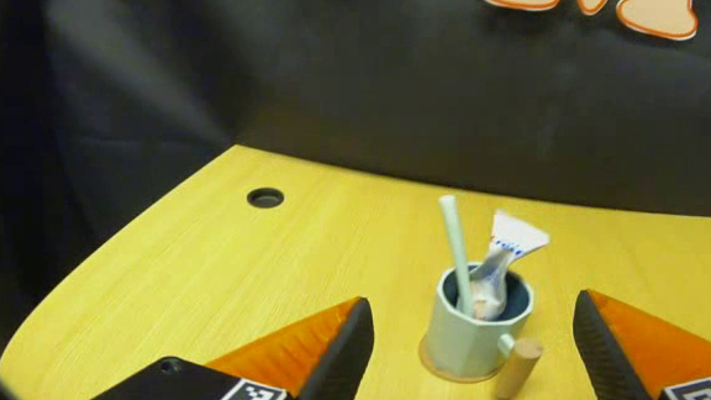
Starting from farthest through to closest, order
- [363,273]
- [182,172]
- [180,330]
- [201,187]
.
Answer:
[182,172] → [201,187] → [363,273] → [180,330]

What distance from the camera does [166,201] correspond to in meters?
0.521

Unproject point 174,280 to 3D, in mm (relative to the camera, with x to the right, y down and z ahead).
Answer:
(-205, 106, 400)

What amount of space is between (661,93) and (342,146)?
502mm

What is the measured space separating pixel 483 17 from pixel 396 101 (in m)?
0.183

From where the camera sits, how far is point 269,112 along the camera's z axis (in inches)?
24.01

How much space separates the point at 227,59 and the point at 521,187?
0.521 meters

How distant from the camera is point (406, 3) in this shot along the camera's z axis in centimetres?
45.6

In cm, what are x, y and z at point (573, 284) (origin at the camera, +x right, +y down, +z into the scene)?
(25.0, 12.6, 41.4)

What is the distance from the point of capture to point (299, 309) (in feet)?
1.278

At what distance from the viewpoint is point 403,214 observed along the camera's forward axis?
54.6cm

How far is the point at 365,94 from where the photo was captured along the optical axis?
0.554 m

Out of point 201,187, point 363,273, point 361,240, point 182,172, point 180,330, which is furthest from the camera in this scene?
point 182,172

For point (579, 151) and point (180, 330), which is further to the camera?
point (579, 151)

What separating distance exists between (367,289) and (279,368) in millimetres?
320

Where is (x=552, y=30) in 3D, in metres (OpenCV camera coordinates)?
(0.251, -0.253, 0.426)

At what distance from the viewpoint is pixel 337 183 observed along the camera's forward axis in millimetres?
606

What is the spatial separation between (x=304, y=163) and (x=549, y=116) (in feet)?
1.301

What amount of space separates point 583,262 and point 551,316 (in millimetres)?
127

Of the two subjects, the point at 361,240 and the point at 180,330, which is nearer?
the point at 180,330

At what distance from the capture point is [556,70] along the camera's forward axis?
458 mm

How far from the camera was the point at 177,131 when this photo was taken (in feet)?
2.133

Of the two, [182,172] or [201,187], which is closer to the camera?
[201,187]
